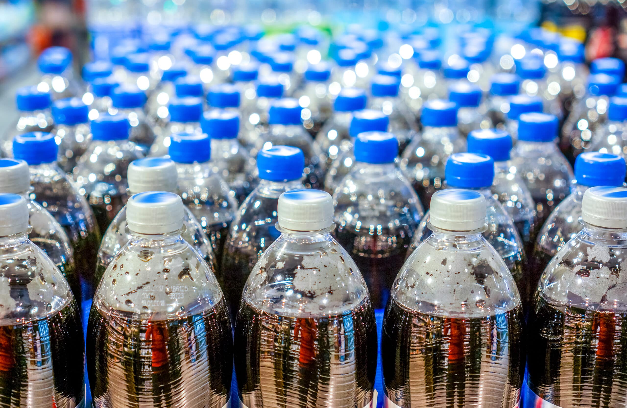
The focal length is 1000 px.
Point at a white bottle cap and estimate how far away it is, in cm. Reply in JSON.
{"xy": [458, 210], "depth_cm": 52.9}
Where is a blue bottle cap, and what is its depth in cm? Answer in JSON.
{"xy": [280, 163], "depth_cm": 61.7}
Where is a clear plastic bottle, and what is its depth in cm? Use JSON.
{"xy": [377, 213], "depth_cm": 69.3}
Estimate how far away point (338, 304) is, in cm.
53.8
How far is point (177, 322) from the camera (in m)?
0.526
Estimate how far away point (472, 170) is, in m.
0.615
